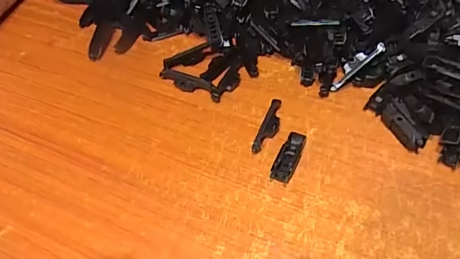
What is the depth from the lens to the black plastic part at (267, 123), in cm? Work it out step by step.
Edge pixels: (281, 100), (256, 153)
True size across the view ≈ 7.1 cm
Size in the image = sqrt((281 - 256)^2 + (153 - 100)^2) = 59 px
Focal length ≈ 410 px
Distance = focal length * true size / size in the image = 410 * 7.1 / 59 = 49.3 cm
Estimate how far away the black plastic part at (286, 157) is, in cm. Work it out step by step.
Edge pixels: (299, 133), (277, 180)
True size across the view ≈ 6.0 cm
Size in the image = sqrt((299 - 277)^2 + (180 - 133)^2) = 52 px
Distance = focal length * true size / size in the image = 410 * 6.0 / 52 = 47.3 cm
